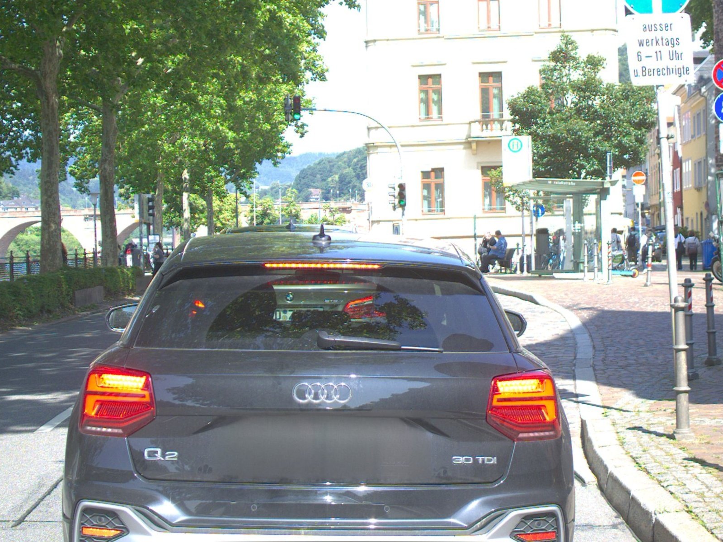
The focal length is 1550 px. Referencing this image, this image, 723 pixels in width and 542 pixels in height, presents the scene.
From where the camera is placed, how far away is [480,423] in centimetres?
510

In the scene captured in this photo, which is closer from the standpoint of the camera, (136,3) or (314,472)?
(314,472)

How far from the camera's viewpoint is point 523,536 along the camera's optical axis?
16.3ft

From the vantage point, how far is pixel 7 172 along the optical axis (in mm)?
48588

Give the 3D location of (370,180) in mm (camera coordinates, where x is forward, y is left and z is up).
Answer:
(69049, -391, 3998)

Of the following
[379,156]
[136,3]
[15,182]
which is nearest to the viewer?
[136,3]

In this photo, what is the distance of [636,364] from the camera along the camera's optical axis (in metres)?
15.9

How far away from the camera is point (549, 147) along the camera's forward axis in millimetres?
43386

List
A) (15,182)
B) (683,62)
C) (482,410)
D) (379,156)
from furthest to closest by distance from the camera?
(379,156) → (15,182) → (683,62) → (482,410)

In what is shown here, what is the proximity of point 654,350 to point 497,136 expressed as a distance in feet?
166

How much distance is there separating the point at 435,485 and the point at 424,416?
0.23 metres

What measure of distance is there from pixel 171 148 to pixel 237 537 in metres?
67.8

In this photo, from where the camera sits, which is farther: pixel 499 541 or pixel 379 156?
pixel 379 156

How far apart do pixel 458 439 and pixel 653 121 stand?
39979 millimetres

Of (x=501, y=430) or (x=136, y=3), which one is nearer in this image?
(x=501, y=430)

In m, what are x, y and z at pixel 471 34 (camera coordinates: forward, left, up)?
(68.61, -4.86, 10.41)

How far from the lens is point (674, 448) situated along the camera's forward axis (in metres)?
9.43

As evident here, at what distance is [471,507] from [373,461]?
1.31 feet

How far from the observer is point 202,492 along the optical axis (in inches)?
192

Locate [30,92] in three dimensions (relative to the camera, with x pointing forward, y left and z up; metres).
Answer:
(41.25, 8.84, 4.74)

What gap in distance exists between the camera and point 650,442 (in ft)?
32.0

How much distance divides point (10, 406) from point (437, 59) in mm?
56112

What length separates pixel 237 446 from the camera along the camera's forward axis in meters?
4.89
